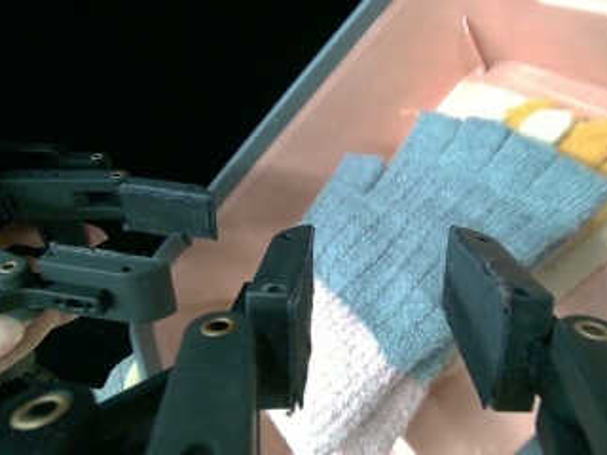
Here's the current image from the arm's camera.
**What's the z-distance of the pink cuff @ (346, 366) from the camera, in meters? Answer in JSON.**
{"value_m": 0.145}

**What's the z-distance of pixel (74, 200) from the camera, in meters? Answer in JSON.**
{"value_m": 0.186}

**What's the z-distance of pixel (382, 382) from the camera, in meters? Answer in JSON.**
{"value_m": 0.139}

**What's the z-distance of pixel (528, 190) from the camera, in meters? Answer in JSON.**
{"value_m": 0.146}

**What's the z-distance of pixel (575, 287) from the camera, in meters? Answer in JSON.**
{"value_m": 0.166}

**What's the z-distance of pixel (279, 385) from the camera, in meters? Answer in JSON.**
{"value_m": 0.074}

